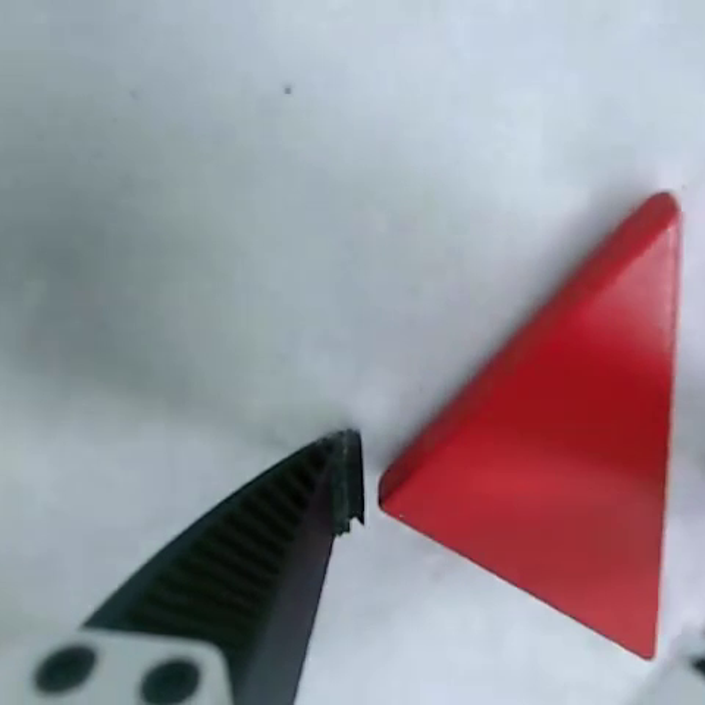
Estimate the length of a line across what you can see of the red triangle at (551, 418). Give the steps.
Real size ≈ 3.9 cm
Edge pixels: (442, 411), (670, 426)
Apparent size = √((670 - 442)² + (426 - 411)²) = 228 px
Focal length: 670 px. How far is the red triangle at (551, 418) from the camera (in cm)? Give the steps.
Depth = focal length · real size / apparent size = 670 · 3.9 / 228 = 11.5 cm
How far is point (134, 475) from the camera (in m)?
0.142
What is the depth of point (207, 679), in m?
0.073
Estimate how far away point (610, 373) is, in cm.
11.0
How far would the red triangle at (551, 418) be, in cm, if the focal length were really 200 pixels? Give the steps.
Depth = focal length · real size / apparent size = 200 · 3.9 / 228 = 3.4 cm
